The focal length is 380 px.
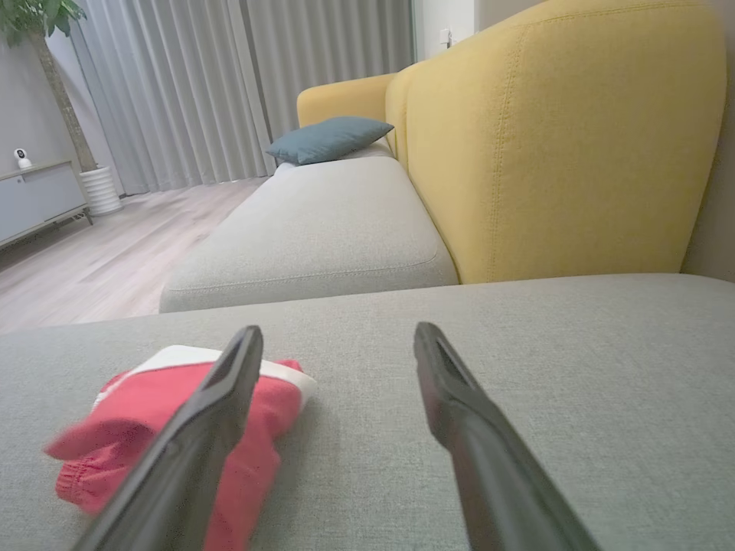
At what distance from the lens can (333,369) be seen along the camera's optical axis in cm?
33.2

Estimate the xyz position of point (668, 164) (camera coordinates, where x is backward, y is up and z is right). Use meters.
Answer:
(-0.521, 0.143, 0.388)

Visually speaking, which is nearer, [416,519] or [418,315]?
[416,519]

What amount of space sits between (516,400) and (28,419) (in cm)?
43.1

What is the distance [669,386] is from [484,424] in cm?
29.9

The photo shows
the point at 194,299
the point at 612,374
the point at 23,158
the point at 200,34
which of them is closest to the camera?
the point at 612,374

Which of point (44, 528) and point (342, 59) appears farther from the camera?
point (342, 59)

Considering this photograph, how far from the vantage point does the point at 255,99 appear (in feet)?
11.503

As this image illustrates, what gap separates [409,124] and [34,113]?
3.101m

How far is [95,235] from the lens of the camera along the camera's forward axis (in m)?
2.487

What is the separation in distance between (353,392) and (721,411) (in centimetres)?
25.9

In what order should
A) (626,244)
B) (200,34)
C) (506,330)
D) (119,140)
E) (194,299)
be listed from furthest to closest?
1. (119,140)
2. (200,34)
3. (194,299)
4. (626,244)
5. (506,330)

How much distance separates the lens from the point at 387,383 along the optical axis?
309 mm

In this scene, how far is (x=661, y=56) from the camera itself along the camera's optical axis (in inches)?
18.67

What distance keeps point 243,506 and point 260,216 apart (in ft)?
2.573

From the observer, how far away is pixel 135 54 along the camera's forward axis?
333.1 cm

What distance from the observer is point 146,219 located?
273.1cm

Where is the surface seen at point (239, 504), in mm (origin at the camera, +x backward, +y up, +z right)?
(-186, -122, -68)

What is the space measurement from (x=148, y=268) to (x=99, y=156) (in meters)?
2.524

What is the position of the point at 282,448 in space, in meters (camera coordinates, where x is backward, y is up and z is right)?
(-0.257, -0.125, -0.061)

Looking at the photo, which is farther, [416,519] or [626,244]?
[626,244]

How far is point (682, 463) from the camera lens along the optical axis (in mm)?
231

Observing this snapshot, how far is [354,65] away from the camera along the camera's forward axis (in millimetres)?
3456
